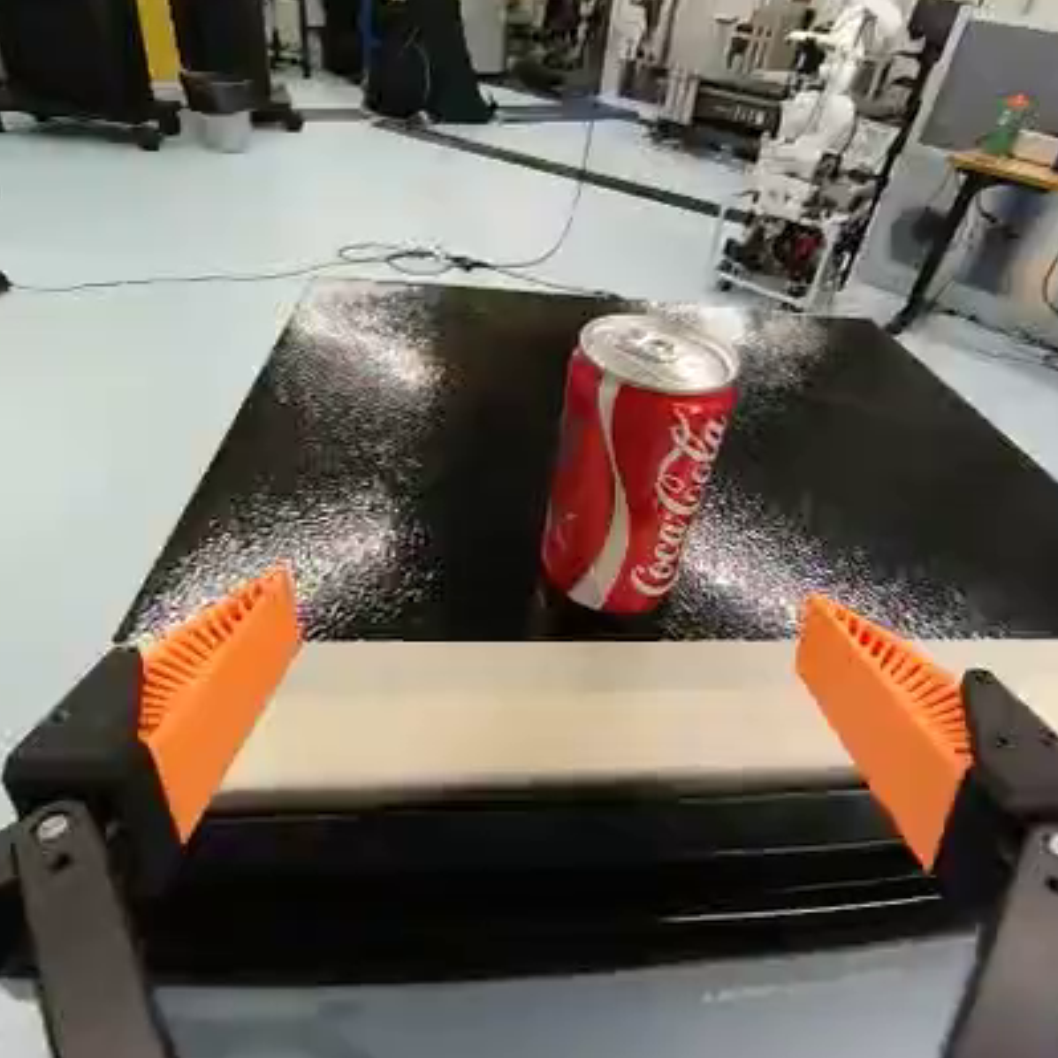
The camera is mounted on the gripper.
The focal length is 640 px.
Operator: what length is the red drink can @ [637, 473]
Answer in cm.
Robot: I'd put the red drink can @ [637, 473] at 11.2 centimeters.
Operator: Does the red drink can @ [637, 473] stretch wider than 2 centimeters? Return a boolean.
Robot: true
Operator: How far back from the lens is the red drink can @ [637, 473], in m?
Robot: 0.211 meters.
